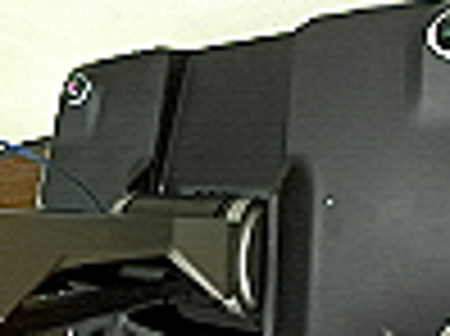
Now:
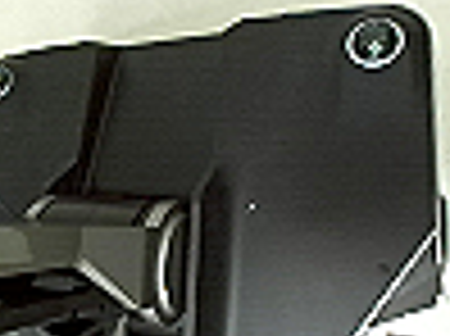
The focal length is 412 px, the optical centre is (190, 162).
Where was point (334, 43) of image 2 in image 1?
[414, 35]
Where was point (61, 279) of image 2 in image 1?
[152, 268]
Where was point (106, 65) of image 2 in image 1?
[178, 69]
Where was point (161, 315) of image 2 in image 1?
[243, 305]
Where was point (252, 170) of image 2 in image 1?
[329, 165]
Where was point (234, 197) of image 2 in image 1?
[311, 193]
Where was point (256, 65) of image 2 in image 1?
[331, 62]
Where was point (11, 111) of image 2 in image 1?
[89, 115]
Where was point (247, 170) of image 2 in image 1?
[324, 166]
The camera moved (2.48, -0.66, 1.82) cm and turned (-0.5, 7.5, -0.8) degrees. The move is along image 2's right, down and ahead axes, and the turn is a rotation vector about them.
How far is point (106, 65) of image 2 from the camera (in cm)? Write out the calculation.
Match in image 1: (178, 69)
Lens distortion: small
Without the rotation = (178, 69) rotated by (0.5, -7.5, 0.8) degrees = (125, 63)
Shift in x = 125 − 106 = 19 px
Pixels from centre = 125 − 190 = -65 px
Depth = (focal length × move right − pixels from centre × move ahead) / shift = (412 × 2.48 − (-65) × 1.82) / 19 = (1021.76 − (-118.3)) / 19 = 1140.06 / 19 = 60.0 cm
